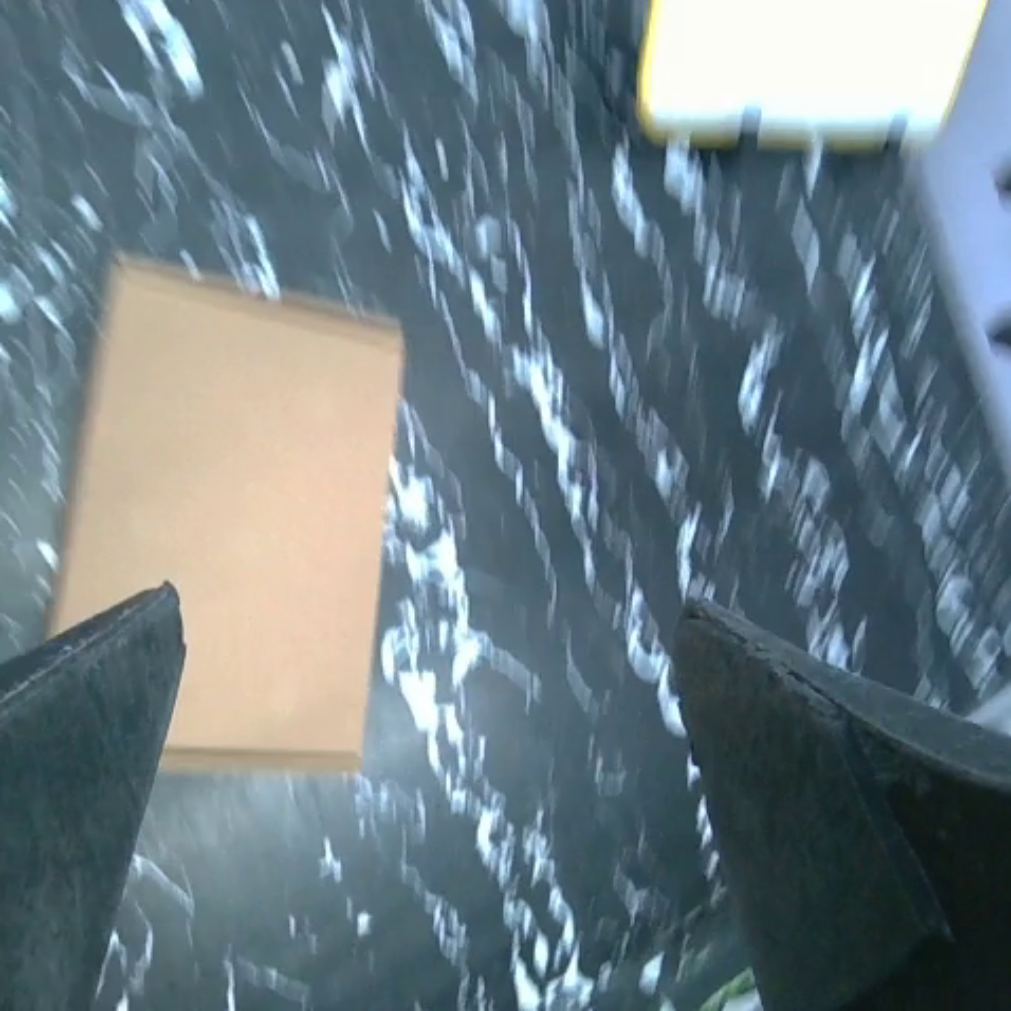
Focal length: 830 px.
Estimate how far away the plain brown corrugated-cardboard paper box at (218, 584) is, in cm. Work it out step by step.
Actual size ≈ 19.7 cm
Endpoints: (196, 768), (254, 298)
Size in pixels = √((254 − 196)² + (768 − 298)²) = 474 px
Distance from the camera = focal length × actual size / size in pixels = 830 × 19.7 / 474 = 34.5 cm
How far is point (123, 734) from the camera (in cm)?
12.2
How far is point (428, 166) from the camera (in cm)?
44.2
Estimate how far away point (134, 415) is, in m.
0.33
